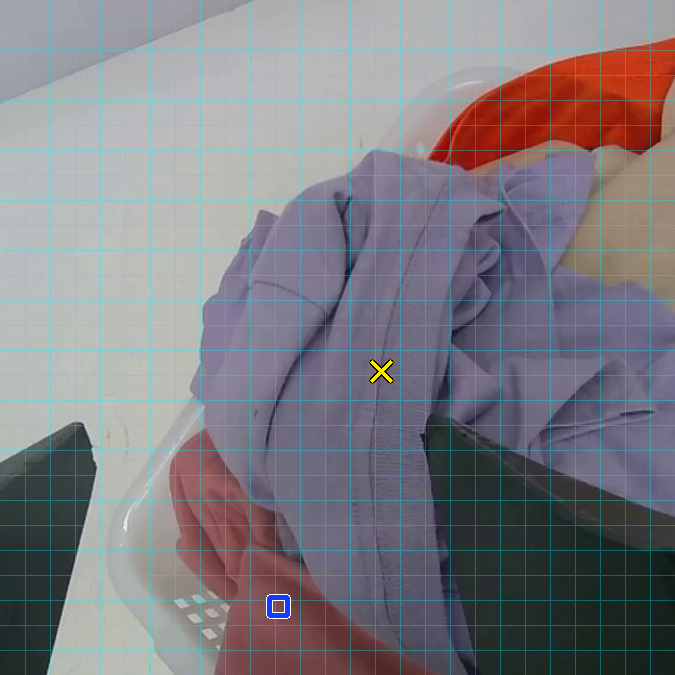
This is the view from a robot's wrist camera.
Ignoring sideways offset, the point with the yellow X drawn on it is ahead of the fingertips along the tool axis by 3.6 cm.
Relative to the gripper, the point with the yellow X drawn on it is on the right.
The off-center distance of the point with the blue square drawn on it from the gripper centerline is 0.8 cm to the right.
